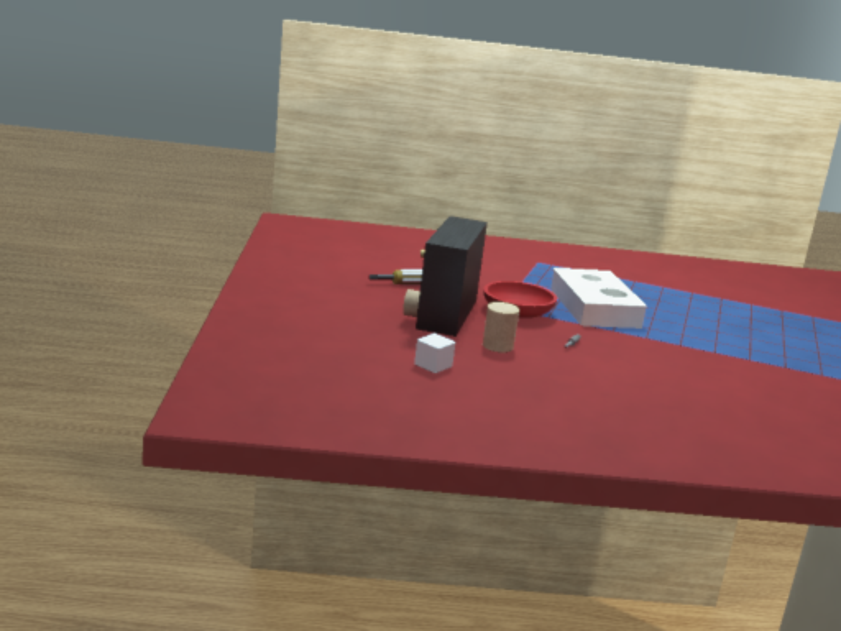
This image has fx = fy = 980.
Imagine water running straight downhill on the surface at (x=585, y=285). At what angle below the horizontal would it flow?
roughly 3°
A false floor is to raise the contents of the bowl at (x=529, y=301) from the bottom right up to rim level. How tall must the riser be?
roughly 1.8 cm
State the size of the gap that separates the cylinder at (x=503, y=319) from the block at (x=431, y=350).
roughly 6.9 cm
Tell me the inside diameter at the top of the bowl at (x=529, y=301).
roughly 7.9 cm
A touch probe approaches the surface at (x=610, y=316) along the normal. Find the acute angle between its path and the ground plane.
roughly 0°
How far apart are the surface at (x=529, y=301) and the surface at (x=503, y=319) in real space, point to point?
roughly 16.9 cm
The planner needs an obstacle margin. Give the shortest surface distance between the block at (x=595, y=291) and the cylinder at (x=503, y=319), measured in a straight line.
roughly 12.3 cm
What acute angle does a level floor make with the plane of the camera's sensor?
roughly 70°
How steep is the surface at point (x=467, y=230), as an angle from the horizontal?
roughly 1°
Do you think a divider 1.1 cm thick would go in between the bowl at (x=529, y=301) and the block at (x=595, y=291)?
yes
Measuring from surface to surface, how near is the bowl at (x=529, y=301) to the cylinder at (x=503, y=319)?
roughly 6.1 cm
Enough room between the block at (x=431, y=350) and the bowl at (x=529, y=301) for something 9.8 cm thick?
yes
